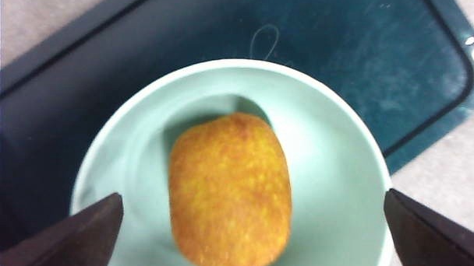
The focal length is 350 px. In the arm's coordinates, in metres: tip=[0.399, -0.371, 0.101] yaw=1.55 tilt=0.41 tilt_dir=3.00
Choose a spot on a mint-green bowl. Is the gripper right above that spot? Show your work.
Mint-green bowl: at (335, 162)
Where the gripper would land: (255, 190)
Gap right in the image ~ 0.040 m
Gap up in the image ~ 0.009 m
Image right, in the arm's axes = (cos(yaw), sin(yaw)) = (cos(1.55), sin(1.55)) = (0.021, 1.000)
Image up, in the arm's axes = (-sin(yaw), cos(yaw)) = (-1.000, 0.021)
Move = gap right * image right + gap up * image up = 0.040 * (0.021, 1.000) + 0.009 * (-1.000, 0.021) = (-0.008, 0.040) m
Target = tip + move = (0.399, -0.371) + (-0.008, 0.040) = (0.391, -0.331) m
Distance to move = sqrt((-0.008)**2 + 0.040**2) = 0.041 m
Lined up (within 0.02 m)? 0.041 >= 0.02, so no
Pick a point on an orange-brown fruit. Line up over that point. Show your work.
Orange-brown fruit: at (230, 194)
Where the gripper would land: (255, 190)
Gap right in the image ~ -0.010 m
Gap up in the image ~ -0.001 m
Image right, in the arm's axes = (cos(yaw), sin(yaw)) = (cos(1.55), sin(1.55)) = (0.021, 1.000)
Image up, in the arm's axes = (-sin(yaw), cos(yaw)) = (-1.000, 0.021)
Move = gap right * image right + gap up * image up = -0.010 * (0.021, 1.000) + (-0.001) * (-1.000, 0.021) = (0.001, -0.010) m
Target = tip + move = (0.399, -0.371) + (0.001, -0.010) = (0.400, -0.381) m
Distance to move = sqrt(0.001**2 + (-0.010)**2) = 0.010 m
Already lined up (within 0.02 m)? 0.010 < 0.02, so yes
